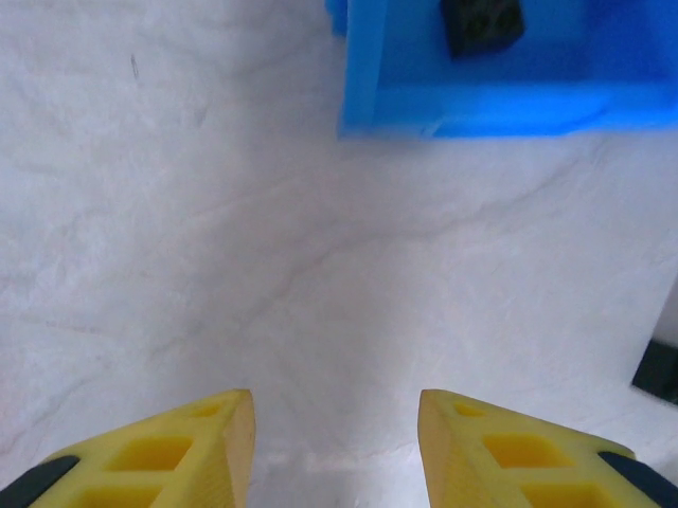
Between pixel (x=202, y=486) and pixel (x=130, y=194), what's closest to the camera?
pixel (x=202, y=486)
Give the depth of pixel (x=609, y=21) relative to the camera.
The depth is 0.206 metres.
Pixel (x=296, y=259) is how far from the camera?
That's 0.225 metres.
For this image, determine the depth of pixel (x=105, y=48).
Approximately 0.212 metres.
